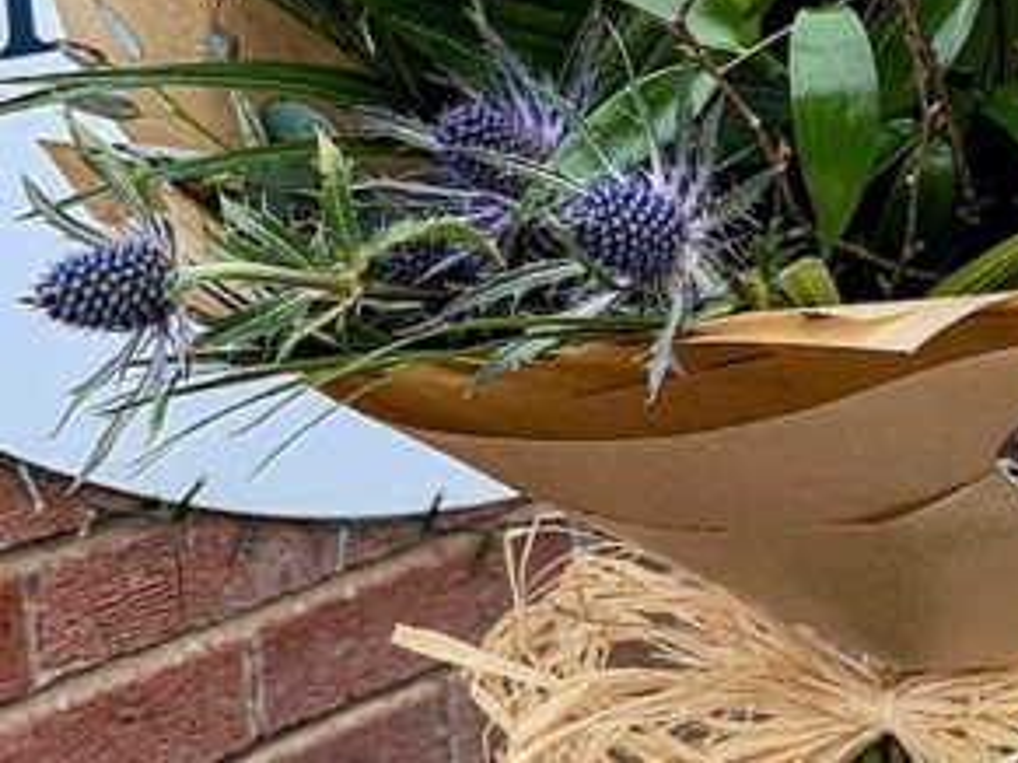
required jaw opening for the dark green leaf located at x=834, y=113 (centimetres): 2
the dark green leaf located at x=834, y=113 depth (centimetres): 88
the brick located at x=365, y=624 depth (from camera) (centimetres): 181
